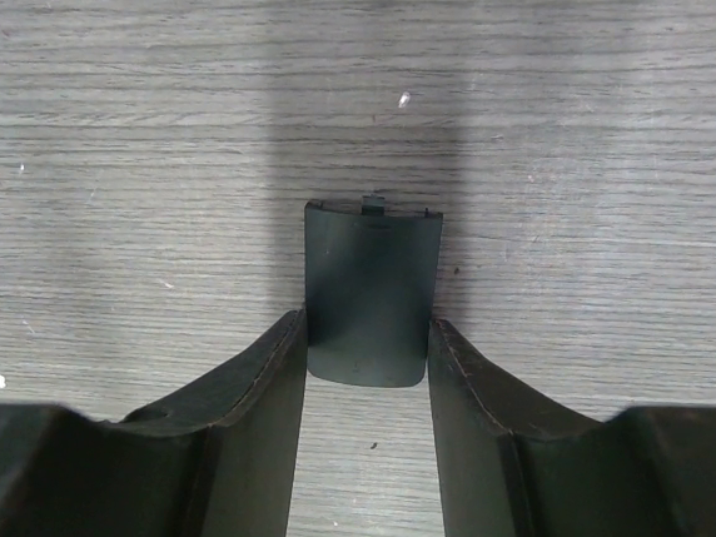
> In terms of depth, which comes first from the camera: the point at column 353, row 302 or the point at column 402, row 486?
the point at column 353, row 302
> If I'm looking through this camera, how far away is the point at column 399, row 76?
approximately 123 millimetres
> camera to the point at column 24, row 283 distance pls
approximately 162 millimetres
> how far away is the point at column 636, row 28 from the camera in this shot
approximately 112 millimetres
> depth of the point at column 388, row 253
approximately 135 millimetres
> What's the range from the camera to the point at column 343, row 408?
approximately 166 millimetres
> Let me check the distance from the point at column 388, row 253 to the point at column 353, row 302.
approximately 18 millimetres
